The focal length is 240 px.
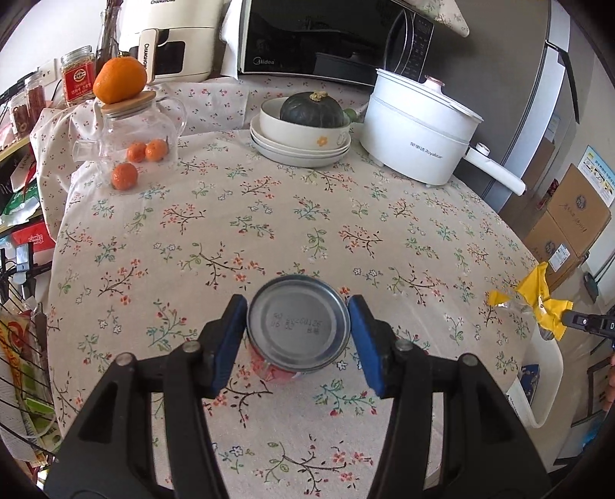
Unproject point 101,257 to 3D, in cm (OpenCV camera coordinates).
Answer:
(-21.6, 1.8, 19.4)

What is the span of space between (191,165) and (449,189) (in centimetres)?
49.9

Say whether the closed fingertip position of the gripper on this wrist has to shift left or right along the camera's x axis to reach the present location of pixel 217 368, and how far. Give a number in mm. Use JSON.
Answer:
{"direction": "left", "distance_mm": 27}

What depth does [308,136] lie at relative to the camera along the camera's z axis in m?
0.312

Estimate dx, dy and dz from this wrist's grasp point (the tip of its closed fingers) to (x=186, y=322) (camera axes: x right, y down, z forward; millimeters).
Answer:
(-93, 33, 45)

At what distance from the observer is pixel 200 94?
37.5 centimetres

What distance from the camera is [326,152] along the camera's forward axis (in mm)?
329

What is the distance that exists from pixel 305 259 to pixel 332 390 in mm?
132

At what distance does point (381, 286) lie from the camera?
234mm

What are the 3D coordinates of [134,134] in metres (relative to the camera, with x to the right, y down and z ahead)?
(-0.227, -0.149, 0.246)

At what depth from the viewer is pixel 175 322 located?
0.173 metres

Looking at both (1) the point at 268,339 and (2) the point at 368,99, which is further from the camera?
(2) the point at 368,99

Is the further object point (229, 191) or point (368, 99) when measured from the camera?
point (368, 99)

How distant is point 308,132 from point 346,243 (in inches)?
6.51

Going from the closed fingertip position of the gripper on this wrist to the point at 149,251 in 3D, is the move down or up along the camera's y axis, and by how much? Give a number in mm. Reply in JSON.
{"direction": "up", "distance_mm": 24}

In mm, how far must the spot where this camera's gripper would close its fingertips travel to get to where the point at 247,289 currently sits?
91

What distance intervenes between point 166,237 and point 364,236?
0.755 ft

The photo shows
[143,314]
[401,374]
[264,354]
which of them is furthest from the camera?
[143,314]

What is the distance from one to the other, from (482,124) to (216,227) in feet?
2.347

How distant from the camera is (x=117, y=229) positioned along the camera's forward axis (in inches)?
8.78

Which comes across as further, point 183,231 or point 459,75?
point 459,75

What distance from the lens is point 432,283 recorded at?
0.243 meters

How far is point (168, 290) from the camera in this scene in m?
0.191

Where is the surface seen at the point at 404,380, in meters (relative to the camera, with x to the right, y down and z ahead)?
(0.033, 0.043, 0.058)

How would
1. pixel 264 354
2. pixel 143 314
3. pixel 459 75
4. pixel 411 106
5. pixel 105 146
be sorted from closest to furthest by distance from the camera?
pixel 264 354 < pixel 143 314 < pixel 105 146 < pixel 411 106 < pixel 459 75

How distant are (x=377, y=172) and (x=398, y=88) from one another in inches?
6.30

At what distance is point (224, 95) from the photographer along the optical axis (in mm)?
391
